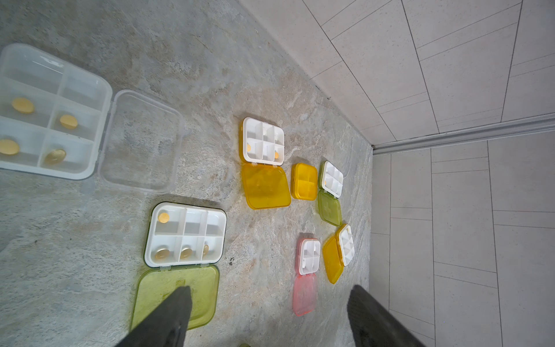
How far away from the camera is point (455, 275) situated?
1.849ft

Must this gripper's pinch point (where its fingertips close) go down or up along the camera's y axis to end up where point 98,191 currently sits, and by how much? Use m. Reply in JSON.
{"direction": "up", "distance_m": 0.043}

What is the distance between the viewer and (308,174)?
405 millimetres

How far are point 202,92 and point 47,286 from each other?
0.24 metres

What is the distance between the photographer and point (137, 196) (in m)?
0.21

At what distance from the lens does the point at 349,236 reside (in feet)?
1.76

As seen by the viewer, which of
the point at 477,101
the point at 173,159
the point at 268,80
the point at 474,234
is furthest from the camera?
the point at 474,234

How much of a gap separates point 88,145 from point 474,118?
0.83 meters

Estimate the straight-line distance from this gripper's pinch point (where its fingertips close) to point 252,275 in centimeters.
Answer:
23.6

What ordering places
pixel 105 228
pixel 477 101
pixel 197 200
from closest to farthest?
pixel 105 228 → pixel 197 200 → pixel 477 101

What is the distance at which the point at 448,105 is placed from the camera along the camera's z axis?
0.51 metres

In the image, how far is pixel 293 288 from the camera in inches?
15.00

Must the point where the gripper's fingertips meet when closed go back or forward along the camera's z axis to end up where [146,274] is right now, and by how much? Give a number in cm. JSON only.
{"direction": "forward", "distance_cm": 10.9}

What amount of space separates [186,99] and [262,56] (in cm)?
17.5

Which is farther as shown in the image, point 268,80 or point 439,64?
point 439,64

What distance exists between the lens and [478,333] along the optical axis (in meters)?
0.51

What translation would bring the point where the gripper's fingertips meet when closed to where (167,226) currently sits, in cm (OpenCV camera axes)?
(-11.9, -0.3, 13.1)

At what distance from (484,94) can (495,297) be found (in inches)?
19.15

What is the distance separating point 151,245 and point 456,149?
84.1cm

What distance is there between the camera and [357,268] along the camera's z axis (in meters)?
0.60

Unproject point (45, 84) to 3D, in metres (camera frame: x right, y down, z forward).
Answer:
(-0.190, -0.078, 0.165)

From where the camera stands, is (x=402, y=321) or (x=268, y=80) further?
(x=402, y=321)

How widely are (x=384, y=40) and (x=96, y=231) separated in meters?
0.51

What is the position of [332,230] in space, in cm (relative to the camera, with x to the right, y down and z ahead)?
(16.1, 11.6, 49.7)

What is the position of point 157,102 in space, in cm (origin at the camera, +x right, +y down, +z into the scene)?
(-13.1, -8.7, 22.6)

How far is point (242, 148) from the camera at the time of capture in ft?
0.99
